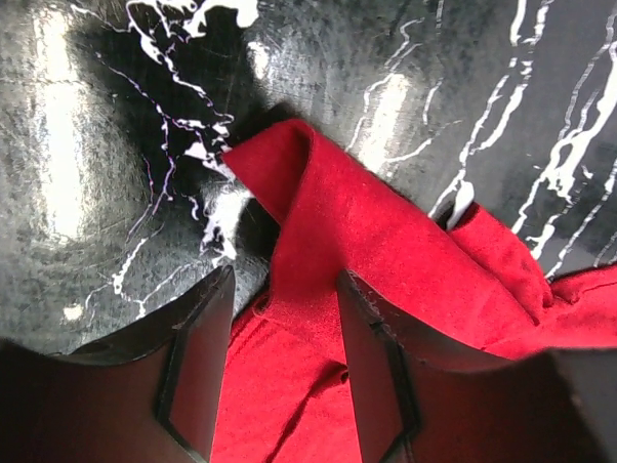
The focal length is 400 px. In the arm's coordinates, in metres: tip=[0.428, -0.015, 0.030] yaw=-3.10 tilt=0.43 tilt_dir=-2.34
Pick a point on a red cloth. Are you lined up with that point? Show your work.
Red cloth: pixel (469, 280)
Going straight down, the gripper lands at: (285, 276)
Gap right in the image ≈ 0.087 m
Gap up in the image ≈ -0.022 m
Image right, in the arm's axes = (cos(yaw), sin(yaw)) = (cos(-3.10), sin(-3.10)) = (-0.999, -0.042)
Image up, in the arm's axes = (-sin(yaw), cos(yaw)) = (0.042, -0.999)
Move = gap right * image right + gap up * image up = 0.087 * (-0.999, -0.042) + (-0.022) * (0.042, -0.999) = (-0.088, 0.018) m
Goal = tip + move = (0.428, -0.015) + (-0.088, 0.018) = (0.340, 0.003) m
Length of the move = sqrt((-0.088)^2 + 0.018^2) = 0.090 m
Lined up (within 0.02 m)? 0.090 >= 0.02, so no
